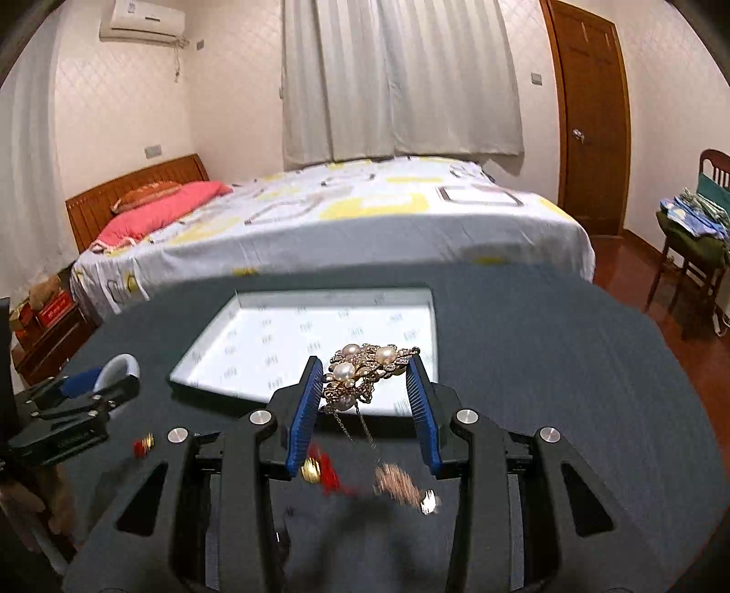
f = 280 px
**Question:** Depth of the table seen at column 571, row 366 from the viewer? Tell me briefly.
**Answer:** Roughly 26.5 cm from the viewpoint.

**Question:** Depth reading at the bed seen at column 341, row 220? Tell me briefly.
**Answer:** 59.1 cm, roughly.

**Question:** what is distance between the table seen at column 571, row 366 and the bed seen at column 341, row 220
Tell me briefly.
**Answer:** Just about 50.7 cm.

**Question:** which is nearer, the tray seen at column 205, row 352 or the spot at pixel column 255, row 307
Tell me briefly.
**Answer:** The closer one is the tray seen at column 205, row 352.

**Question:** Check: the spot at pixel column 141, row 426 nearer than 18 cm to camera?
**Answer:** No

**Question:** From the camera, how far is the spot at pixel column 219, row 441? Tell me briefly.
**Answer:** It's about 6.5 cm away.

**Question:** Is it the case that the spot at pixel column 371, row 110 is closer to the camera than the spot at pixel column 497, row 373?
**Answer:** No

